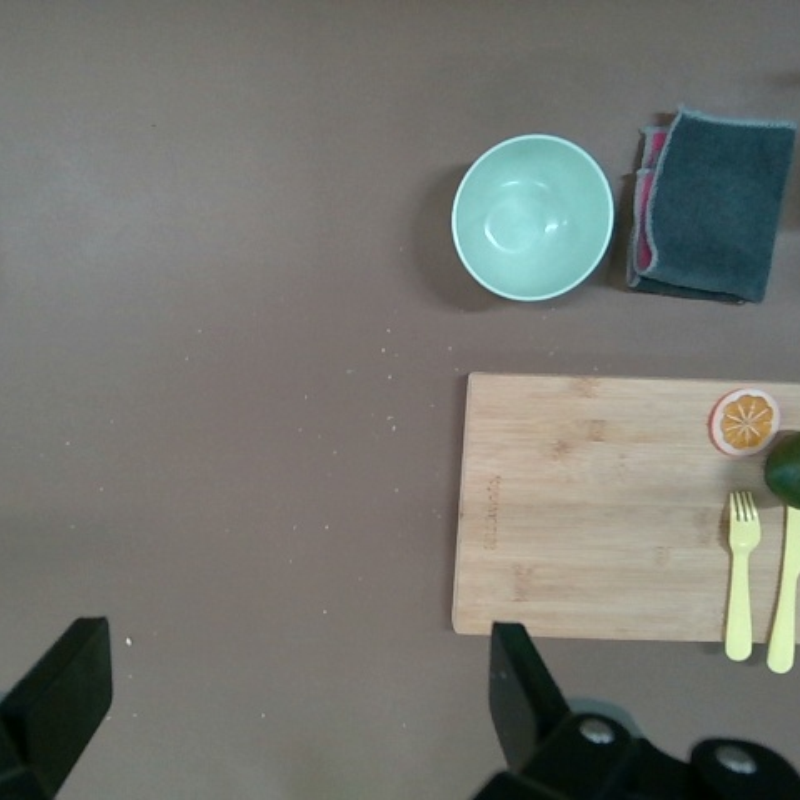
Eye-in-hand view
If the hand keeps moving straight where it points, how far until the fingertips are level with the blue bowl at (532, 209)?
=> Roughly 37.1 cm ahead of the tips.
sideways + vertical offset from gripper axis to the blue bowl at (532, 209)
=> You'd move 16.1 cm to the right and 17.3 cm up.
